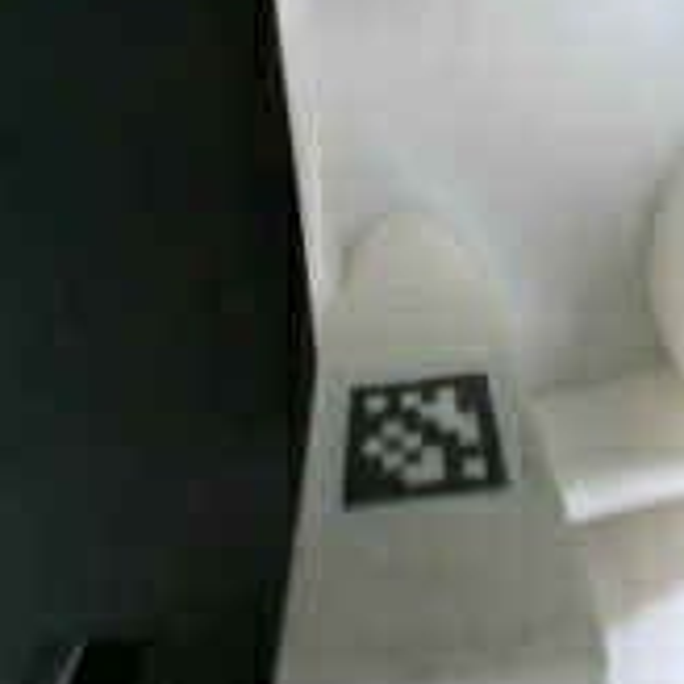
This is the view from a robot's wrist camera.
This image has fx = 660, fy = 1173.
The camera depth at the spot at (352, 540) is 7 cm.
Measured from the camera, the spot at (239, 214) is 14 cm away.
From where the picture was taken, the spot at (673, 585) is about 13 cm away.
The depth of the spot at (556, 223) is 14 cm.
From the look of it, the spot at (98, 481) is 16 cm from the camera.
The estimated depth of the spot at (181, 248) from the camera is 14 cm.
